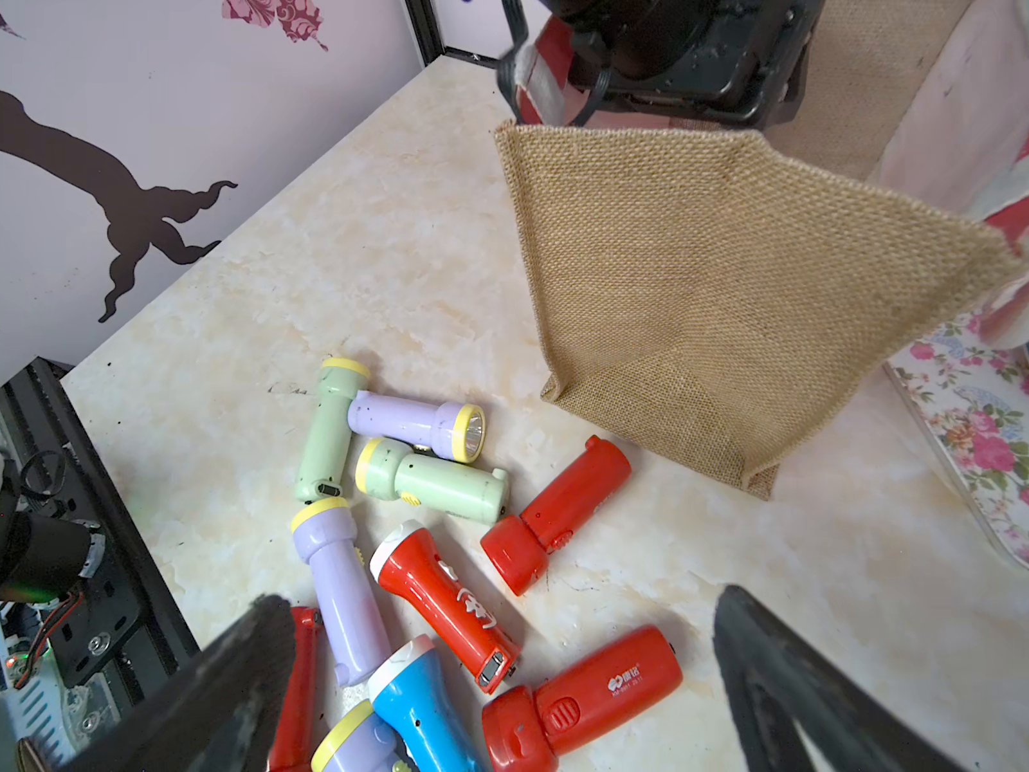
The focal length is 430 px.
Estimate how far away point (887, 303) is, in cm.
16.2
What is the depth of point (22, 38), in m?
0.435
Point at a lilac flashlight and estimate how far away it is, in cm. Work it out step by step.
Position in the image: (444, 427)
Edge pixels: (348, 410), (483, 437)
Size in the image = sqrt((483 - 348)^2 + (437 - 410)^2) = 138 px
Real size: about 12.3 cm
Distance = focal length * real size / size in the image = 430 * 12.3 / 138 = 38.3 cm
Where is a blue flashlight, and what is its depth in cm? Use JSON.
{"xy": [409, 698], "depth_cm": 27.0}
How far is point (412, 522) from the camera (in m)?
0.328
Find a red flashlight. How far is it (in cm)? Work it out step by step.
Position in the image: (521, 542)
Edge pixels: (498, 570), (619, 449)
Size in the image = sqrt((619 - 498)^2 + (570 - 449)^2) = 171 px
Real size: about 12.0 cm
Distance = focal length * real size / size in the image = 430 * 12.0 / 171 = 30.2 cm
